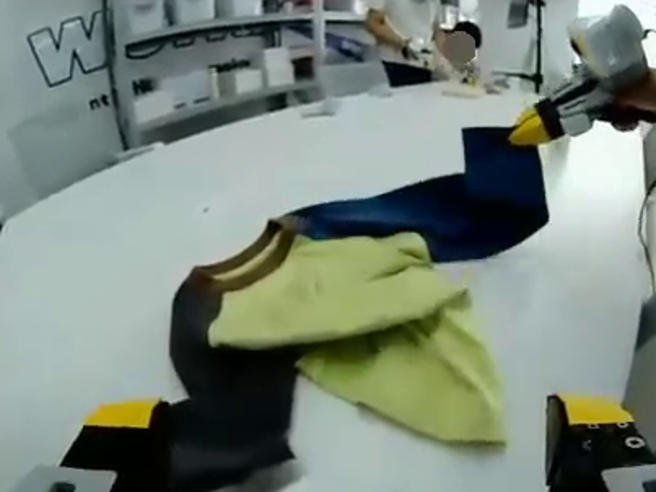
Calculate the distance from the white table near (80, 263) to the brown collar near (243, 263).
That's roughly 29.9 cm.
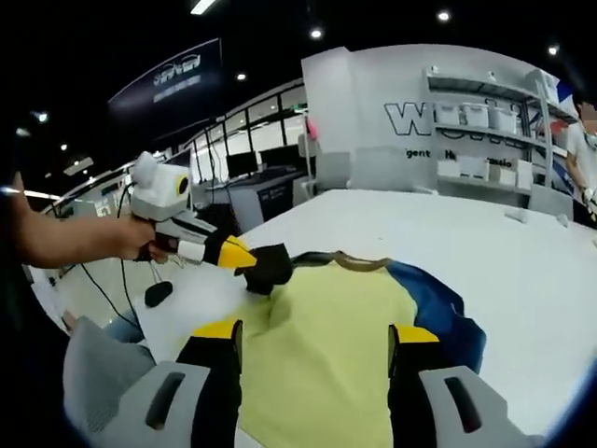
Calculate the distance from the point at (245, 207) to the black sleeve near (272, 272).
That's roughly 226.3 cm.
